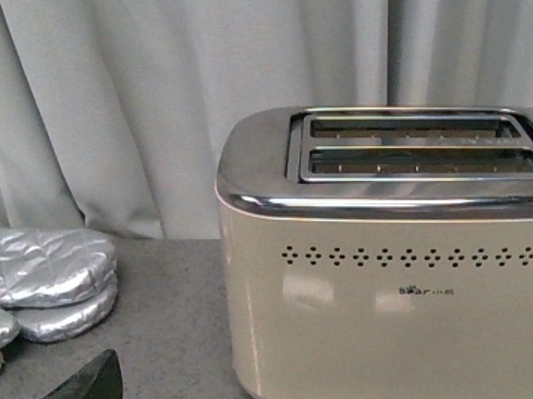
the toaster offset from the gripper tips along pointing direction: 8.2 inches
the toaster sideways correction: Right 2.2 inches
